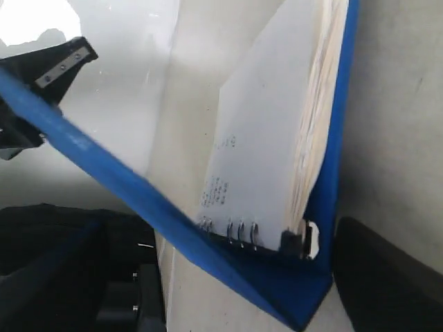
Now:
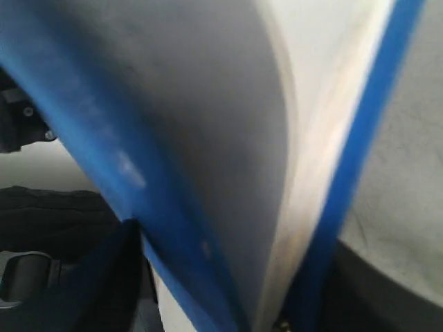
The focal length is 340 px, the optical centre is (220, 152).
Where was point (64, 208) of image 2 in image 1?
[83, 226]
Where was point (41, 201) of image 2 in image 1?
[62, 219]
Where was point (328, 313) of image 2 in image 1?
on the gripper
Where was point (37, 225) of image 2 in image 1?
[57, 242]
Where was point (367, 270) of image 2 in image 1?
on the gripper
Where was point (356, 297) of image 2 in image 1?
on the gripper
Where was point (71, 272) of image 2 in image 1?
on the gripper
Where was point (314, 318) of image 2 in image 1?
on the gripper
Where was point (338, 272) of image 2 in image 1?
on the gripper
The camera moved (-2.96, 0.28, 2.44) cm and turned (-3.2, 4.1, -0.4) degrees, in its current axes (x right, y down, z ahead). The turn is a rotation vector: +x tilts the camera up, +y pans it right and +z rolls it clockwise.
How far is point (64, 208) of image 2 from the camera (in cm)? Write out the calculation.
In image 1: (83, 226)
Lens distortion: small
Without the rotation = (83, 226) rotated by (3.2, -4.1, 0.4) degrees = (55, 207)
Parallax in x = 55 - 64 = -9 px, too small to triangulate
Depth ≈ 60.0 cm
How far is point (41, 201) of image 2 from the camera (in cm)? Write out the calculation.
In image 1: (62, 219)
Lens distortion: small
Without the rotation = (62, 219) rotated by (3.2, -4.1, 0.4) degrees = (33, 200)
Parallax in x = 33 - 41 = -8 px, too small to triangulate
Depth ≈ 61.1 cm
